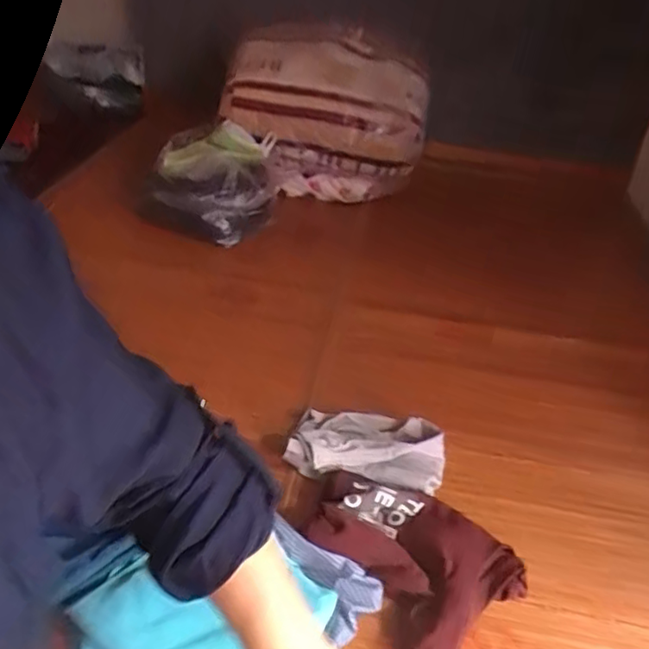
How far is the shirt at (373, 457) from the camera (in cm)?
81.8
